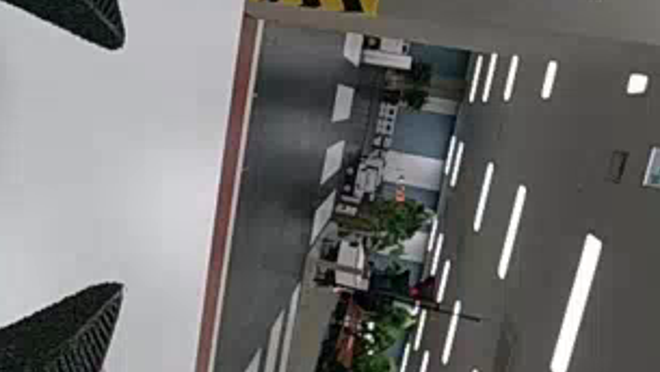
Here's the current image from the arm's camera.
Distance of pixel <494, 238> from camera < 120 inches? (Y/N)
N
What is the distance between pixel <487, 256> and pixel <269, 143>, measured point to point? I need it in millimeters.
4865 millimeters
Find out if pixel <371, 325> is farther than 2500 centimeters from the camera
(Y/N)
N
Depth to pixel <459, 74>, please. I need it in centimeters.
1317.6 centimeters
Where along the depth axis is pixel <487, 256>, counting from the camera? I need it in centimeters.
745.5 centimeters
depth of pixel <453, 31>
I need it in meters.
2.120 meters
